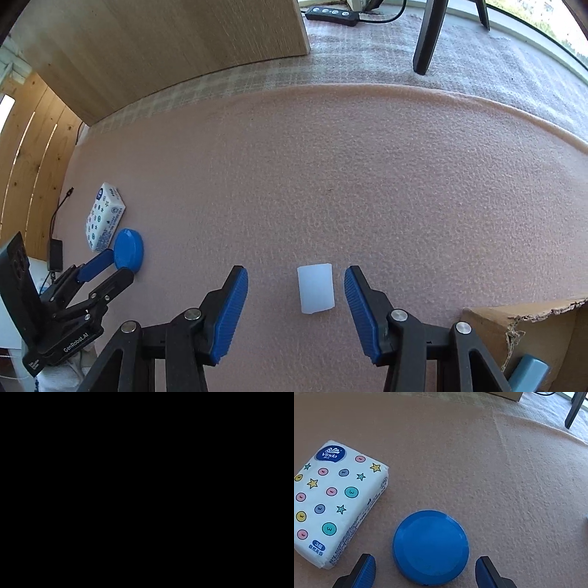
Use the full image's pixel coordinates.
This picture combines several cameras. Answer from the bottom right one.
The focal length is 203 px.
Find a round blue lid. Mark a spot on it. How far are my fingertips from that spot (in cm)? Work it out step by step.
Where the fingertips would meet: at (425, 557), depth ≈ 13.1 cm
Round blue lid: at (431, 548), depth ≈ 12.5 cm
Ahead = object depth − fingertip depth = 12.5 − 13.1 = -0.6 cm
Right of the fingertips ≈ 0.4 cm
Down from the fingertips ≈ -0.7 cm
Straight-line distance = √(ahead² + right² + down²) = √((-0.6)² + 0.4² + (-0.7)²) = 1.0 cm
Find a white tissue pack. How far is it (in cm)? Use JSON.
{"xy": [327, 501], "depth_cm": 10.7}
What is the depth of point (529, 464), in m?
0.204
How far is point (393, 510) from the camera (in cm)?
14.6
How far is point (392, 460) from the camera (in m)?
0.166
